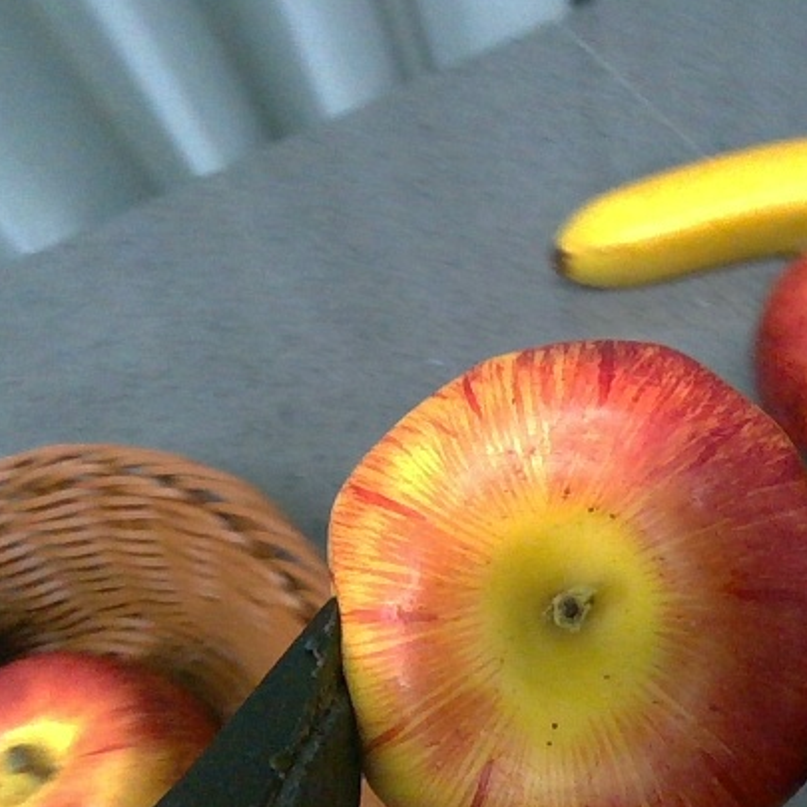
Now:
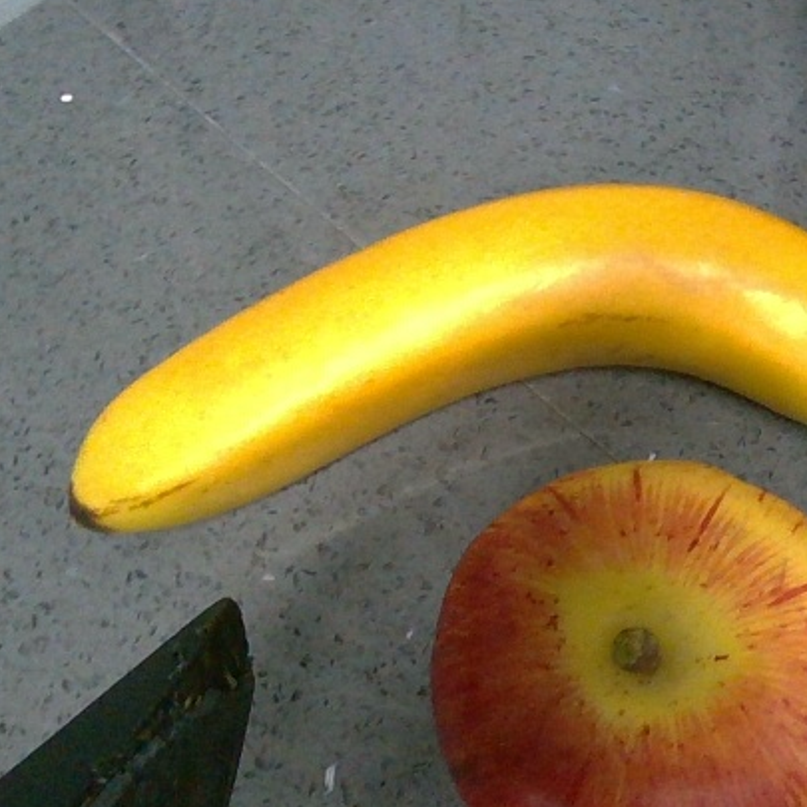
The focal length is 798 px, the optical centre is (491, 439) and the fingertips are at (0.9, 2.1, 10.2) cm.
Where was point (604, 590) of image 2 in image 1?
out of view
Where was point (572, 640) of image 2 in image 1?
out of view
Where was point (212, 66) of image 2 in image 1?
[647, 69]
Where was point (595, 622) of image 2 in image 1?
out of view
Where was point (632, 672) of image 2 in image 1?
out of view
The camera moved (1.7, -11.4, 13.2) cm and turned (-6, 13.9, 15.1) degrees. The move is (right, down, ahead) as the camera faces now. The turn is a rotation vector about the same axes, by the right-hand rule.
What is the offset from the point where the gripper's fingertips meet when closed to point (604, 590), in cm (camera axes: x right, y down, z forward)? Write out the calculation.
In image 1: out of view, so can't triangulate
Estimated depth ≈ 11.1 cm
Right of the camera = (x - centre x) × depth / focal length = (604 - 491) × 11.1 / 798 = 1.6 cm
Down from the camera = (y - centre y) × depth / focal length = (590 - 439) × 11.1 / 798 = 2.1 cm
From the fingertips = (right, down, depth) - fingertips = (1.6, 2.1, 11.1) - (0.9, 2.1, 10.2) = (0.7, 0.0, 0.9) cm
Between the fingers? maybe
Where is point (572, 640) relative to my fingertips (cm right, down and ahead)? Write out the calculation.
In image 1: out of view, so can't triangulate
Estimated depth ≈ 10.8 cm
Right of the camera = (x - centre x) × depth / focal length = (572 - 491) × 10.8 / 798 = 1.1 cm
Down from the camera = (y - centre y) × depth / focal length = (640 - 439) × 10.8 / 798 = 2.7 cm
From the fingertips = (right, down, depth) - fingertips = (1.1, 2.7, 10.8) - (0.9, 2.1, 10.2) = (0.2, 0.6, 0.6) cm
Between the fingers? yes
